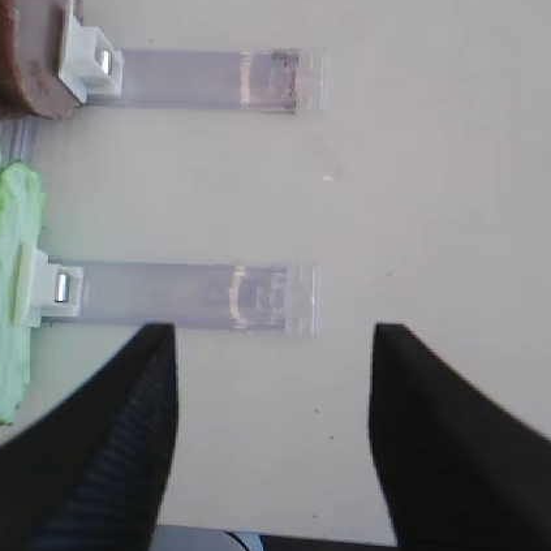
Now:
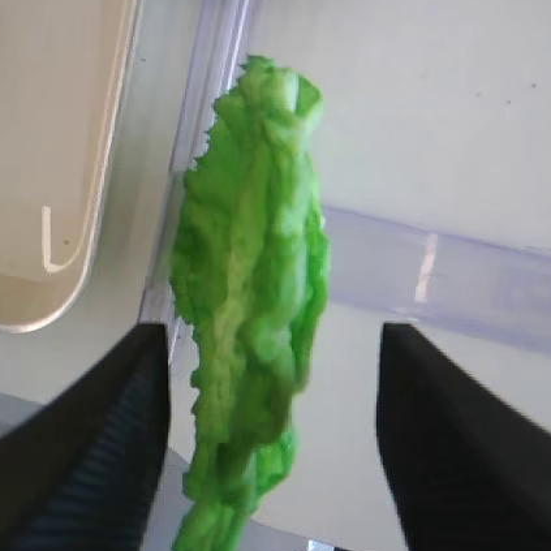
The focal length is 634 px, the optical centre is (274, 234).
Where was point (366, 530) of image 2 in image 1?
hidden
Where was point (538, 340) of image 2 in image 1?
[232, 321]
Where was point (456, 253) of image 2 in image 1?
[169, 274]
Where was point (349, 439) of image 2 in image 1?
hidden
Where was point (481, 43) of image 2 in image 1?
[160, 151]
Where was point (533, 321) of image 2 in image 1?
[226, 309]
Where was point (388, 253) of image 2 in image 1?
[127, 282]
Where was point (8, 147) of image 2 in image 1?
out of view
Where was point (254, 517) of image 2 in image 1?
hidden
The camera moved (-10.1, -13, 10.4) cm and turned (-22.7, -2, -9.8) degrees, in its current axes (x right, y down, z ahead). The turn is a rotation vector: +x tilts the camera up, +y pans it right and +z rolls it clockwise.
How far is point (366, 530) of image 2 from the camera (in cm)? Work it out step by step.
In image 1: hidden, so can't triangulate
Depth ≈ 24.8 cm
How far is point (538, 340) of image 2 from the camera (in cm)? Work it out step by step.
In image 1: (232, 321)
Lens distortion: small
Without the rotation = (232, 321) rotated by (22.7, 2, 9.8) degrees = (261, 60)
Shift in y = 60 - 340 = -280 px
Pixels from centre = 60 - 234 = -174 px
Depth = (focal length × move down - pixels from centre × move ahead) / shift = (634 × (-13) - (-174) × 10.4) / (-280) = (-8242 - (-1809.6)) / (-280) = -6432.4 / (-280) = 23.0 cm
